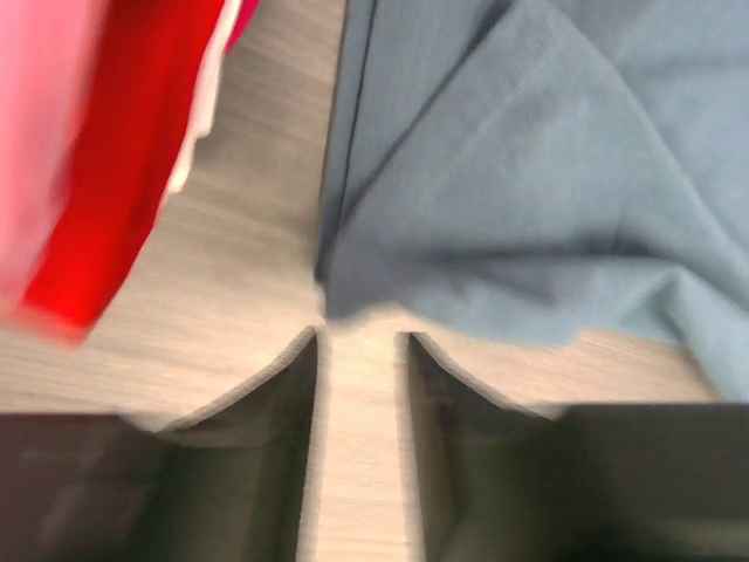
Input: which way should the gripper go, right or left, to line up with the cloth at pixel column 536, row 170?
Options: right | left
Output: right
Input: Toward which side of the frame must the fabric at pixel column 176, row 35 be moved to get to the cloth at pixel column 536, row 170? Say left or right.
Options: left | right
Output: right
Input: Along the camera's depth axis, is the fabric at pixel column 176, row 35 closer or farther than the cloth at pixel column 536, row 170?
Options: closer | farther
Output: closer
